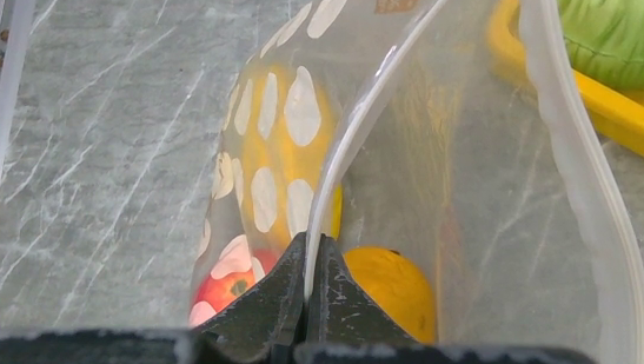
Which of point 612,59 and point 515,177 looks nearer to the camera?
point 612,59

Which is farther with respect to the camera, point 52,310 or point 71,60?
point 71,60

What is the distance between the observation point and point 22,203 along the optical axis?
0.352 m

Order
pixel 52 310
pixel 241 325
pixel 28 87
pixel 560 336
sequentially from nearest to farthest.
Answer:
pixel 241 325, pixel 560 336, pixel 52 310, pixel 28 87

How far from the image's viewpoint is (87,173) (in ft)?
1.156

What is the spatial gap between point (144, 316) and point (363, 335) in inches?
11.43

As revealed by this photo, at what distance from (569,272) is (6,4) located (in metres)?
0.452

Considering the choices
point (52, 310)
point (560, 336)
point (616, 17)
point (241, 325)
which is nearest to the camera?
point (241, 325)

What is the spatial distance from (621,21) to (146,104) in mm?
300

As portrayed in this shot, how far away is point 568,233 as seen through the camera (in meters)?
0.324

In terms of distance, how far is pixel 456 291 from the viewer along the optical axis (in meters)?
0.329

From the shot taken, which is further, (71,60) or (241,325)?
(71,60)

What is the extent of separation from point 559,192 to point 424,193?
90 mm

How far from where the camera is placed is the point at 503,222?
330 mm

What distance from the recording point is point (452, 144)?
34.0 cm

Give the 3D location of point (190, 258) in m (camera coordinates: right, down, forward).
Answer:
(-0.087, 0.051, 0.338)

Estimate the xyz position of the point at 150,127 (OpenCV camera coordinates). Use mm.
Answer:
(-118, -37, 355)

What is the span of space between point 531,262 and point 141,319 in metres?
0.256

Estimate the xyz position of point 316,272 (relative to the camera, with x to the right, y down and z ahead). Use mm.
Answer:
(-1, 20, 111)

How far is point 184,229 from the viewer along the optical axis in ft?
1.121

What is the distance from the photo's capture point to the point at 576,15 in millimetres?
280

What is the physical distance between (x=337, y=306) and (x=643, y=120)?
26.1 centimetres

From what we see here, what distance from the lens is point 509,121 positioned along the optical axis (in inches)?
13.37
